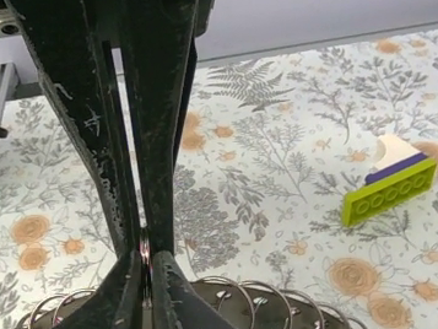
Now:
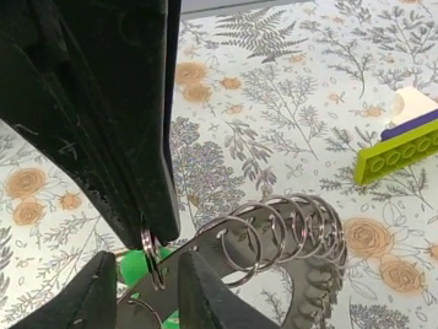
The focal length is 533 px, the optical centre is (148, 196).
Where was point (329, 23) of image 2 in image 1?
[314, 74]
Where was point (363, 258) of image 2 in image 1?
[352, 296]
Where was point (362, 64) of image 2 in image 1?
[346, 112]
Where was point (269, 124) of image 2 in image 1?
[260, 170]
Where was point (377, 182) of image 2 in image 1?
[363, 223]
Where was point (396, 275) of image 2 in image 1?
[384, 312]
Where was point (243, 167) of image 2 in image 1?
[237, 211]
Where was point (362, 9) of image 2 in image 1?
[345, 59]
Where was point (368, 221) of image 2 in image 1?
[356, 261]
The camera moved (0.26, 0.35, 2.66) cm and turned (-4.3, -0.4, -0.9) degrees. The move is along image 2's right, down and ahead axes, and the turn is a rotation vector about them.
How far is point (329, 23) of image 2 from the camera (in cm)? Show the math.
Match in image 1: (314, 74)
Lens distortion: small
Without the rotation = (314, 74) rotated by (4.3, 0.4, 0.9) degrees = (324, 33)
Shift in y = 33 - 23 = 10 px
Pixels from centre = 33 - 196 = -163 px
Depth = (focal length * move down - pixels from centre * move ahead) / shift = (533 * 0.35 - (-163) * 2.66) / 10 = (186.55 - (-433.58)) / 10 = 620.13 / 10 = 62.0 cm
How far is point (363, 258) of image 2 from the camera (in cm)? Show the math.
Match in image 1: (352, 296)
Lens distortion: small
Without the rotation = (352, 296) rotated by (4.3, 0.4, 0.9) degrees = (353, 258)
Shift in x = 353 - 363 = -10 px
Pixels from centre = 353 - 148 = 205 px
Depth = (focal length * move right - pixels from centre * move ahead) / shift = (533 * 0.26 - 205 * 2.66) / (-10) = (138.58 - 545.3) / (-10) = -406.72 / (-10) = 40.7 cm
